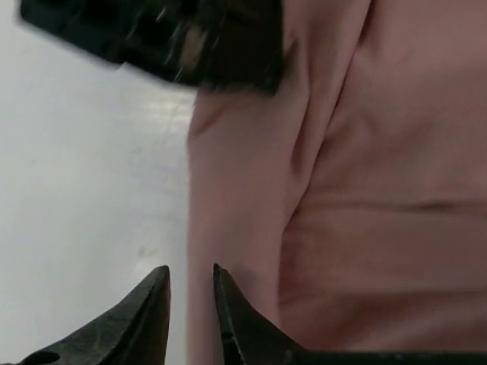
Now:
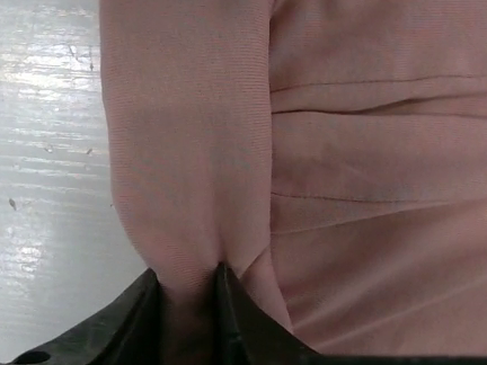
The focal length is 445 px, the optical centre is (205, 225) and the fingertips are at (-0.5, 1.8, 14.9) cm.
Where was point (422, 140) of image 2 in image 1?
[444, 231]
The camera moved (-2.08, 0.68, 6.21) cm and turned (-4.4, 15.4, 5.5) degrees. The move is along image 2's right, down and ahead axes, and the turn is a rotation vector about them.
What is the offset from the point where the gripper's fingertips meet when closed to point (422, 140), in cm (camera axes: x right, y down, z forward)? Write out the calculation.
In image 1: (444, 231)
Lens distortion: small
Without the rotation = (444, 231) rotated by (4.4, -15.4, -5.5) degrees = (305, 182)
Shift in x = 305 − 422 = -117 px
Pixels from centre = 305 − 205 = 100 px
Depth = (focal length × move right − pixels from centre × move ahead) ÷ shift = (445 × (-2.08) − 100 × 6.21) ÷ (-117) = (-925.6 − 621) ÷ (-117) = -1546.6 ÷ (-117) = 13.2 cm
Right of the camera = (x − centre x) × depth ÷ focal length = (422 − 205) × 13.2 ÷ 445 = 6.4 cm
Down from the camera = (y − centre y) × depth ÷ focal length = (140 − 225) × 13.2 ÷ 445 = -2.5 cm
From the fingertips = (right, down, depth) − fingertips = (6.4, -2.5, 13.2) − (-0.5, 1.8, 14.9) = (6.9, -4.3, -1.7) cm
Between the fingers? no
